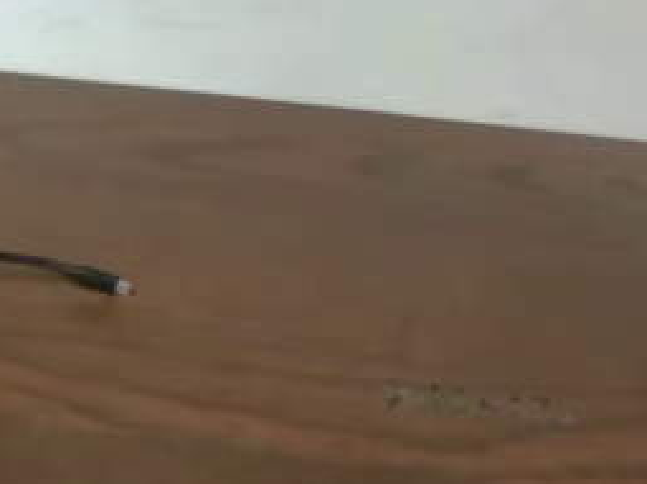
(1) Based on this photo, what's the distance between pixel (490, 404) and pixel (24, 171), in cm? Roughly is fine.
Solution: 30 cm
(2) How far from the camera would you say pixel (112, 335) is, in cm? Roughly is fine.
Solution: 37 cm
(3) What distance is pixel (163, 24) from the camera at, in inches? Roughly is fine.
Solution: 23 in
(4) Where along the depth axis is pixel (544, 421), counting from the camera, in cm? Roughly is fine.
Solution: 35 cm
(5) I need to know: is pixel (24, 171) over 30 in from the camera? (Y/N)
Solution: N
